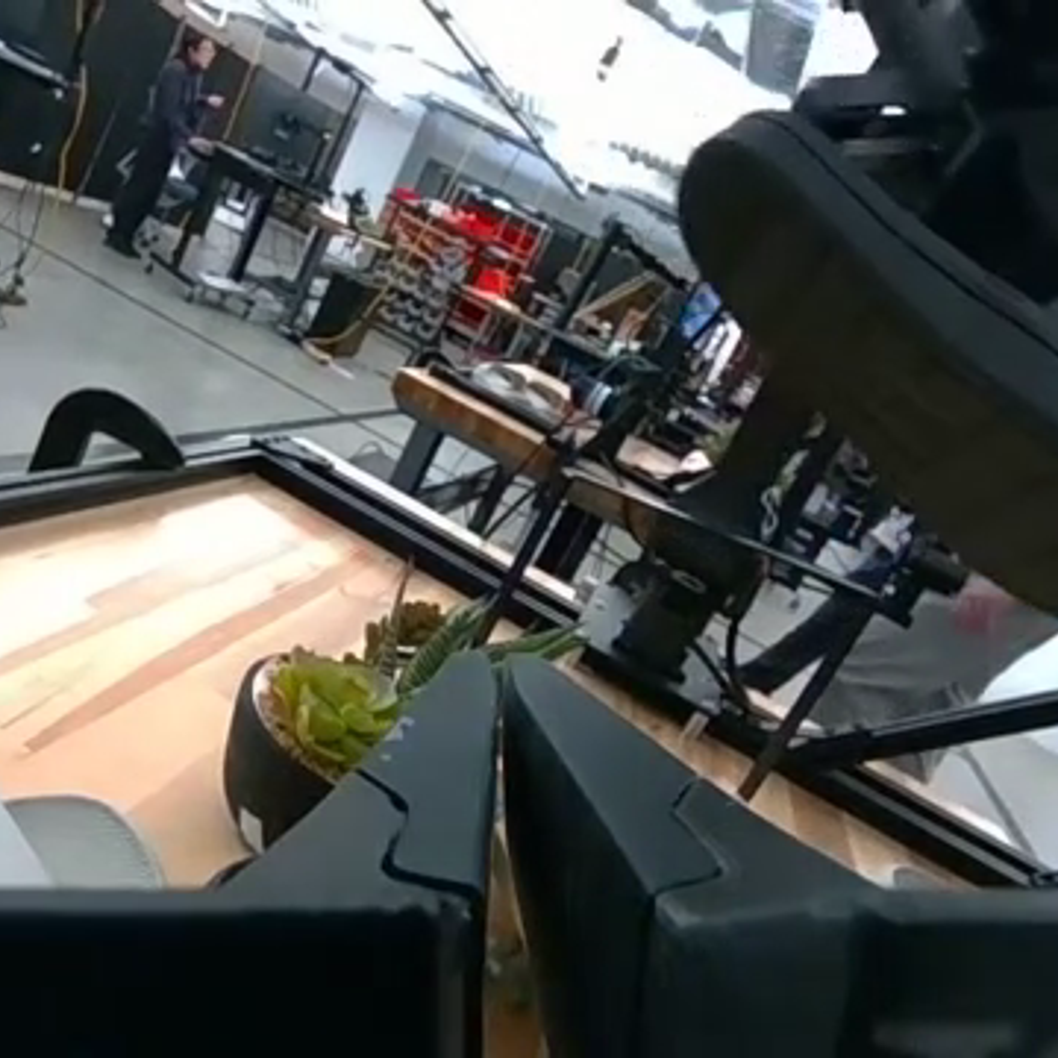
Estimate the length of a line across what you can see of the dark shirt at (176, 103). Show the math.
True size ≈ 38.5 cm
Opposite edges: (168, 137), (186, 63)
Size in pixels = √((186 - 168)² + (137 - 63)²) = 76 px
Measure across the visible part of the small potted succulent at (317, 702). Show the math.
True size ≈ 11.0 cm
Opposite edges: (225, 792), (421, 602)
Size in pixels = √((421 - 225)² + (792 - 602)²) = 273 px
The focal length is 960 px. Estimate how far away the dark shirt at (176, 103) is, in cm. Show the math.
Depth = focal length × true size / size in pixels = 960 × 38.5 / 76 = 486.3 cm
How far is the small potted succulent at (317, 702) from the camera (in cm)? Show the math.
Depth = focal length × true size / size in pixels = 960 × 11.0 / 273 = 38.7 cm
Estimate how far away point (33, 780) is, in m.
0.36
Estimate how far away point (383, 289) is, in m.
5.03
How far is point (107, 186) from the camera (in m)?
5.17
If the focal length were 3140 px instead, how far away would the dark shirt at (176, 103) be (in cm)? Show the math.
Depth = focal length × true size / size in pixels = 3140 × 38.5 / 76 = 1590.7 cm
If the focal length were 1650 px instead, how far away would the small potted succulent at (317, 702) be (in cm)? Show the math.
Depth = focal length × true size / size in pixels = 1650 × 11.0 / 273 = 66.5 cm
